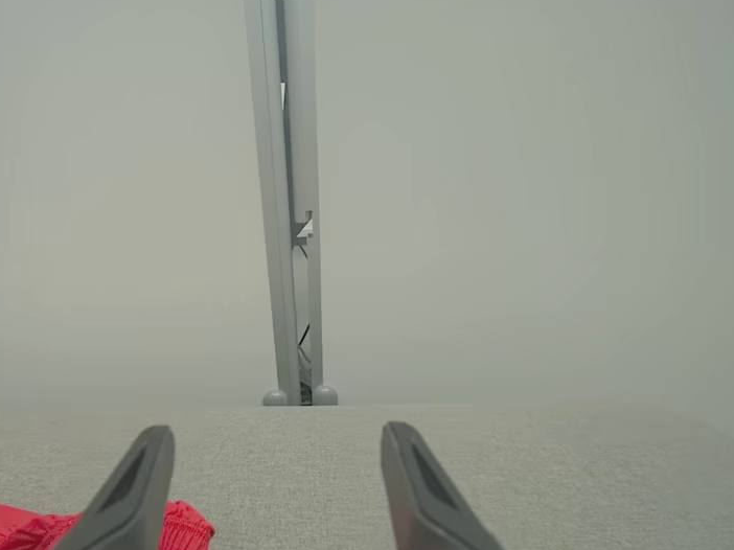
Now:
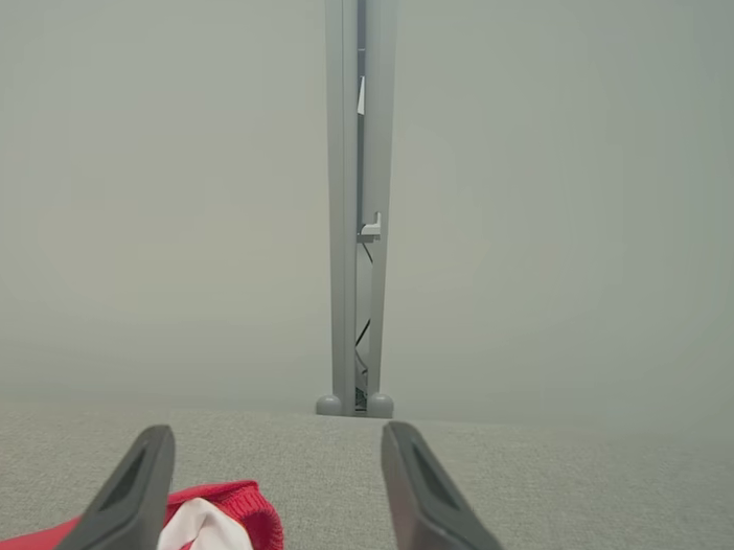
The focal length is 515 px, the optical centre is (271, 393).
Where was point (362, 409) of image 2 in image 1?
[307, 400]
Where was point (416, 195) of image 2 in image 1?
[344, 193]
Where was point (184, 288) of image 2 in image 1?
[125, 292]
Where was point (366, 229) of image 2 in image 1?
[302, 232]
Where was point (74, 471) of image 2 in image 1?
[20, 472]
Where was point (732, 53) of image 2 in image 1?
[619, 54]
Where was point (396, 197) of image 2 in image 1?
[325, 196]
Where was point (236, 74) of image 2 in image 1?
[164, 82]
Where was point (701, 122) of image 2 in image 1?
[596, 118]
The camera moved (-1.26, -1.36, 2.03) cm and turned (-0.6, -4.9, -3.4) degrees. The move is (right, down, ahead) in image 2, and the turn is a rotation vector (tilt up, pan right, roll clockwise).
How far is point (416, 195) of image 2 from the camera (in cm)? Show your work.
Match in image 1: (344, 193)
Lens distortion: small
Corrected for the turn = (344, 193) rotated by (0.6, 4.9, 3.4) degrees = (402, 189)
Shift in x = 402 - 416 = -14 px
Pixels from centre = 402 - 271 = 131 px
Depth = (focal length · move right - pixels from centre · move ahead) / shift = (515 · (-1.26) - 131 · 2.03) / (-14) = (-648.9 - 265.93) / (-14) = -914.83 / (-14) = 65.3 cm
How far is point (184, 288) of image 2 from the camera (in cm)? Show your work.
Match in image 1: (125, 292)
Lens distortion: small
Corrected for the turn = (125, 292) rotated by (0.6, 4.9, 3.4) degrees = (178, 281)
Shift in y = 281 - 288 = -7 px, too small to triangulate
Estimated depth ≈ 74.4 cm
